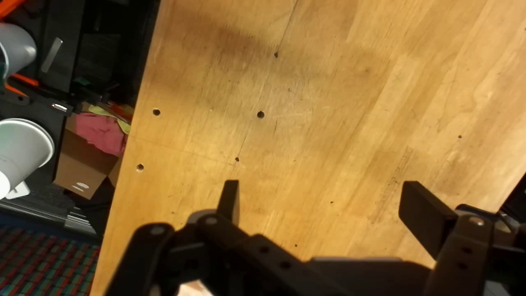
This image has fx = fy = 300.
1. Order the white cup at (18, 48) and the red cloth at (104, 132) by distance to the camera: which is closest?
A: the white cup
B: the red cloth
A
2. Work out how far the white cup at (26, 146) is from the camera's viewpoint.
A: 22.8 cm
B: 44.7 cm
B
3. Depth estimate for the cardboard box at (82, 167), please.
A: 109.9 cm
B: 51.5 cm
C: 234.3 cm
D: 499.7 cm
A
